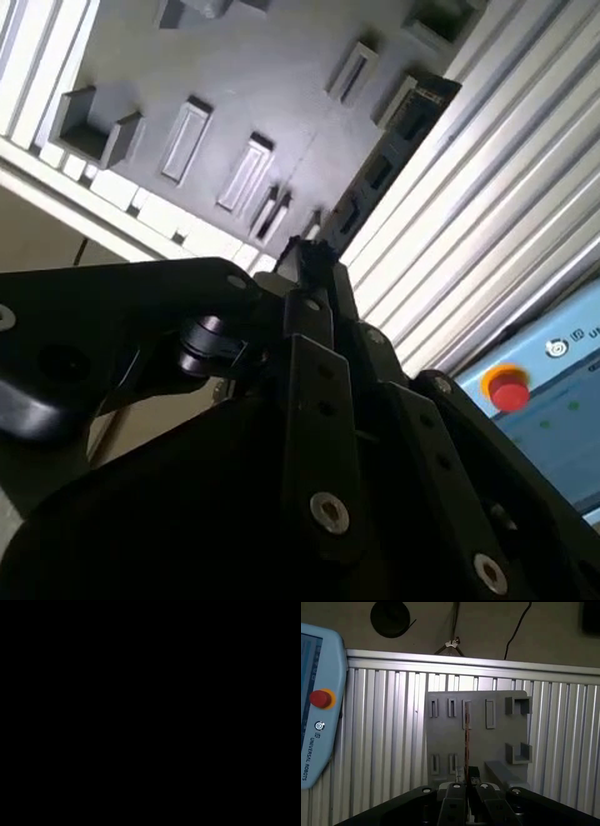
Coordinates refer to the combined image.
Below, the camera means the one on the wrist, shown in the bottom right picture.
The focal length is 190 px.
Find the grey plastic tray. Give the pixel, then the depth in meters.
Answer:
(497,742), 0.376 meters

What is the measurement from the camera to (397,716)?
369 mm

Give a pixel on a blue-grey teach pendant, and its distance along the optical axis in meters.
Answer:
(315, 704), 0.308 meters

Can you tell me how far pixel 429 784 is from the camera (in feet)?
1.219

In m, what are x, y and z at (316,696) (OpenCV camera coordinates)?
(-0.225, -0.032, 0.307)

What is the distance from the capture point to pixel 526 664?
1.244 feet

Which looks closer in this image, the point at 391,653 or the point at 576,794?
the point at 391,653

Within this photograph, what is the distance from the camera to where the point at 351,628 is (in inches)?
44.42

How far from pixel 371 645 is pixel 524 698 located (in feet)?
3.586

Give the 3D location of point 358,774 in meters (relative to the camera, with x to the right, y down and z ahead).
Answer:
(-0.185, 0.116, 0.367)

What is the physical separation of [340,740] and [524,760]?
0.361 meters

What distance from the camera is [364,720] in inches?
14.39

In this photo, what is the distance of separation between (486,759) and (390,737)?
0.651 ft

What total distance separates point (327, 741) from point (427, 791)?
0.304 meters

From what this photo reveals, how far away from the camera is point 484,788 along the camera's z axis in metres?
0.119

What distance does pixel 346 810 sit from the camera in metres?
0.368

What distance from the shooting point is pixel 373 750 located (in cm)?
37.0

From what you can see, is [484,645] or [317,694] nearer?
[317,694]
